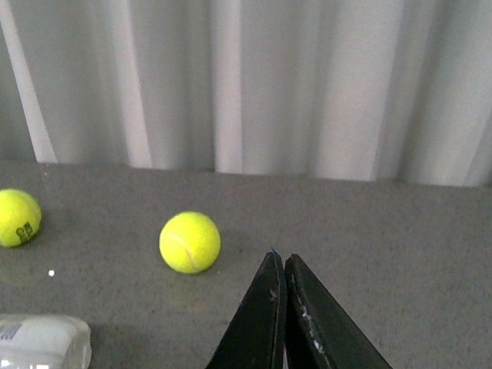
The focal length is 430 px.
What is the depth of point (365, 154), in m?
0.649
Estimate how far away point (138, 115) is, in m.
0.638
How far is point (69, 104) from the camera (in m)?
0.654
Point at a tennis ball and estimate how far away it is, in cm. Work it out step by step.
Position in the image: (188, 239)
Opposite edges: (159, 243), (220, 243)
Apparent size = 220 - 159 = 61 px
Real size ~ 6.7 cm
Depth = focal length * real size / apparent size = 430 * 6.7 / 61 = 47.2 cm
